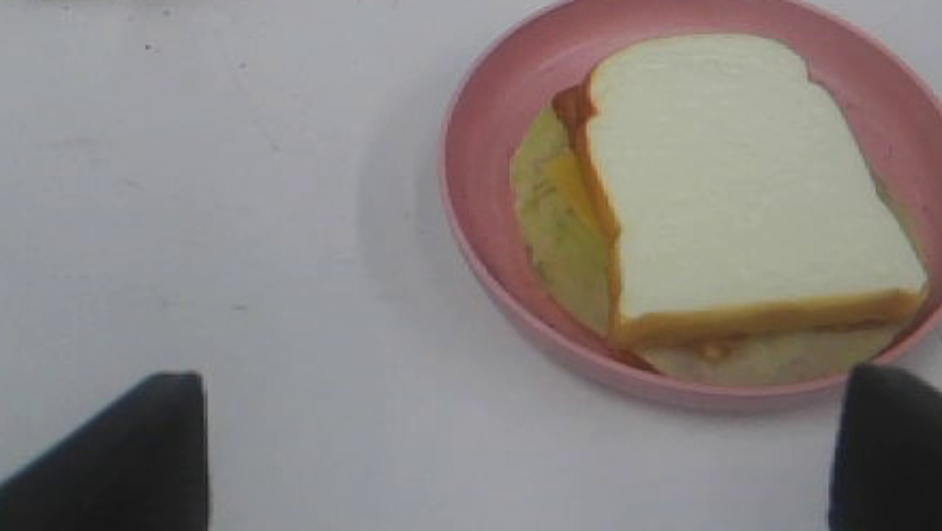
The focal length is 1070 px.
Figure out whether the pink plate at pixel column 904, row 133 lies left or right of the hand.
With respect to the fingers, the pink plate is located on the right.
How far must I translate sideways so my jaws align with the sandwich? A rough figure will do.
The off-center distance of the sandwich from the gripper centerline is 7 cm right.
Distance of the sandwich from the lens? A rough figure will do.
Measured from the camera, the sandwich is 38 cm away.
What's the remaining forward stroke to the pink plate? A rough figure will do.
In the gripper's forward direction, the gap from the tips to the pink plate measures 32 cm.
